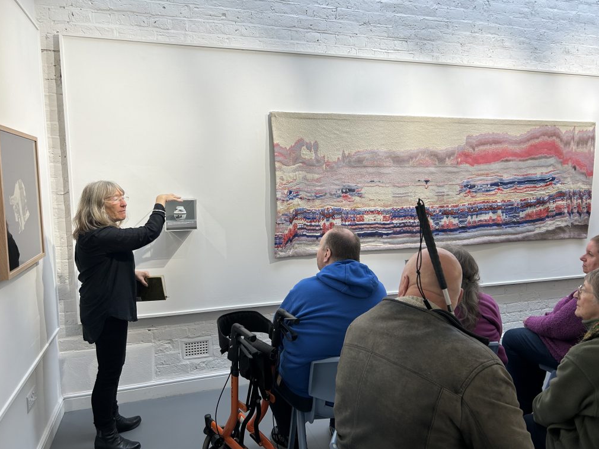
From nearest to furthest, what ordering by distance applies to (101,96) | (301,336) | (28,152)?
(301,336) < (28,152) < (101,96)

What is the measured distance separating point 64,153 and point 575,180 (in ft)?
14.1

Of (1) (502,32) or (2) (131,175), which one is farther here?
(1) (502,32)

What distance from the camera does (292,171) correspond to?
3345 mm

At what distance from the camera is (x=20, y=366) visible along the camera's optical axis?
6.92 feet

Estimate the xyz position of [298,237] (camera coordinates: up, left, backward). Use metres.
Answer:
(-0.10, 0.01, -3.42)

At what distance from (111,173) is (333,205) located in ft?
5.33

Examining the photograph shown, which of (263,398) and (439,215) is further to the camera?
(439,215)

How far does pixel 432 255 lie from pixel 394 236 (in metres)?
2.53

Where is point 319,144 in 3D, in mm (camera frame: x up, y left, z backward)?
(616, -156, -3402)

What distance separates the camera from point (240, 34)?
3199 millimetres

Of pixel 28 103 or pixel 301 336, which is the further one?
pixel 28 103

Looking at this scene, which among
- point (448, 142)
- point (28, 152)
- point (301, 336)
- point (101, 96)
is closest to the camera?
point (301, 336)

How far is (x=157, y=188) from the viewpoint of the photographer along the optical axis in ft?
10.1

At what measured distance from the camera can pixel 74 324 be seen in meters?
3.01

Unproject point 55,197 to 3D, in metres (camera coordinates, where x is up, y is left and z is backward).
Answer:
(0.18, 1.62, -2.91)

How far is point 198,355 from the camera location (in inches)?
130

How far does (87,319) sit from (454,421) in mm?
2046

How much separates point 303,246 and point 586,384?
228cm

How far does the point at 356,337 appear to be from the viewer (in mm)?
1260

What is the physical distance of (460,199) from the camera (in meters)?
3.80

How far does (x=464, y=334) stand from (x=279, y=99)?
2.60 meters

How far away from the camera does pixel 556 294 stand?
14.0ft
